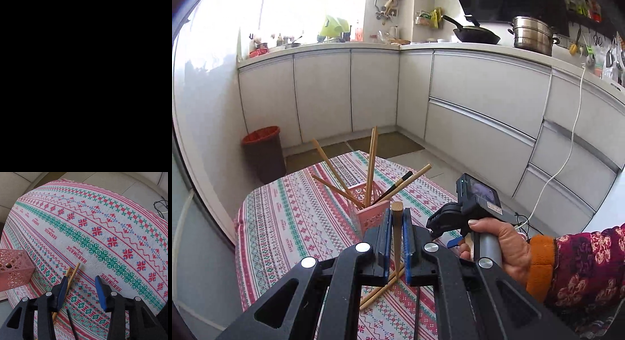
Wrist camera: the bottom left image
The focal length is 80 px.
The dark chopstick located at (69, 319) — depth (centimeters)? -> The depth is 14cm.
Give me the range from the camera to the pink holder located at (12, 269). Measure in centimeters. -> Around 11cm.
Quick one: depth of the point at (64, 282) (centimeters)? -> I'd say 10cm.
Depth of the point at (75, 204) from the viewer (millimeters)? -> It's 134mm away.
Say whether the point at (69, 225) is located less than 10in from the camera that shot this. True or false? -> True
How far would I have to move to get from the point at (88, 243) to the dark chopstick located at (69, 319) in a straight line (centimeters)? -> Just about 16cm.
